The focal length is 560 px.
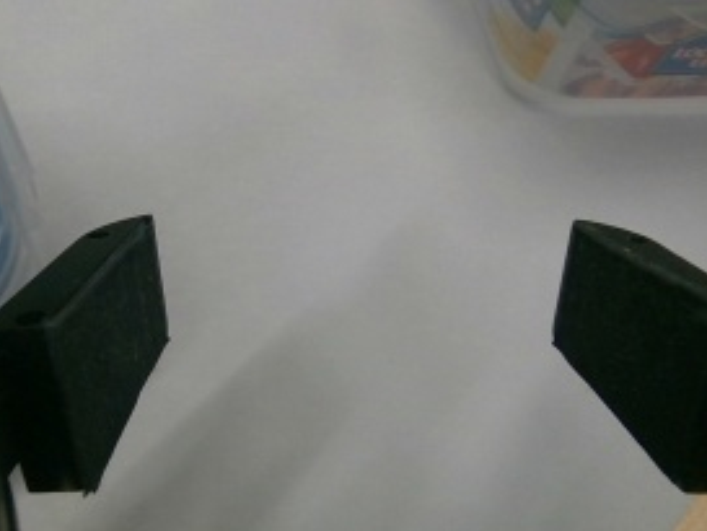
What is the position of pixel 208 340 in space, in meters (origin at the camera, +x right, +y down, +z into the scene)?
(-0.038, 0.019, 0.144)

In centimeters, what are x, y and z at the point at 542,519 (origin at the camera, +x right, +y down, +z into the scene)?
(4.5, 6.1, 13.7)

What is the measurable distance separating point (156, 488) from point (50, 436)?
6.3 cm

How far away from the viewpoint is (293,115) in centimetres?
18.5

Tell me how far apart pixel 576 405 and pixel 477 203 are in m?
0.066

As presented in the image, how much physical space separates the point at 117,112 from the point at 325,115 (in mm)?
66

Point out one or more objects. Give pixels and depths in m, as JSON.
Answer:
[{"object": "large container", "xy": [669, 27], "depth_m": 0.170}]

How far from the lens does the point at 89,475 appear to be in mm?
73

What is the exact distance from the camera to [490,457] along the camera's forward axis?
0.142m

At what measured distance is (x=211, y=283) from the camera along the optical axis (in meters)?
0.152

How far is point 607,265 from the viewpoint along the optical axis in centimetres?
9.4

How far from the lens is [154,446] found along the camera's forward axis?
0.129 m

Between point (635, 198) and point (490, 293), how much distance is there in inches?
2.66

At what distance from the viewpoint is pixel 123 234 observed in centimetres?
9.1

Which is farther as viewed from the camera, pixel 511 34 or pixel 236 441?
pixel 511 34

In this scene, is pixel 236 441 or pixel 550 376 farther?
pixel 550 376

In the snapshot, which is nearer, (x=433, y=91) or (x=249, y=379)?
(x=249, y=379)

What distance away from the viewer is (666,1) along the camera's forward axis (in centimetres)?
15.7
